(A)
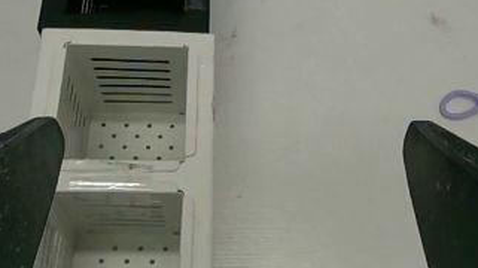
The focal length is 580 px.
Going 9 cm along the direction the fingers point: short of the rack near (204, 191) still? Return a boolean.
false
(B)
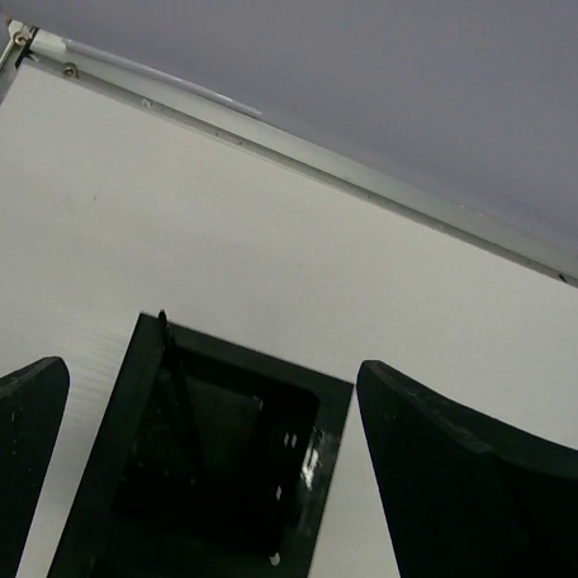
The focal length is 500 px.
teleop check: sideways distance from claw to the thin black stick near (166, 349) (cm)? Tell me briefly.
2.3 cm to the left.
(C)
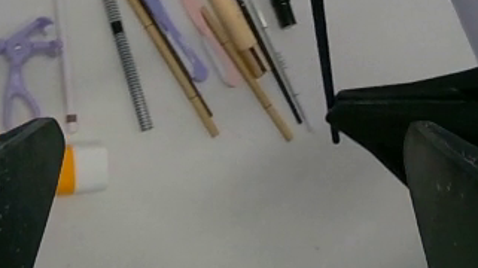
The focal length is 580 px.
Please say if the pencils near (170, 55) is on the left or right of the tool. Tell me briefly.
Pretty sure it's left.
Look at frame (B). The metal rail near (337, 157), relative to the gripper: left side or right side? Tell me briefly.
From what I can see, right.
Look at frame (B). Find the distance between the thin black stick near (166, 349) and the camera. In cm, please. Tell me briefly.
Its depth is about 22.1 cm.
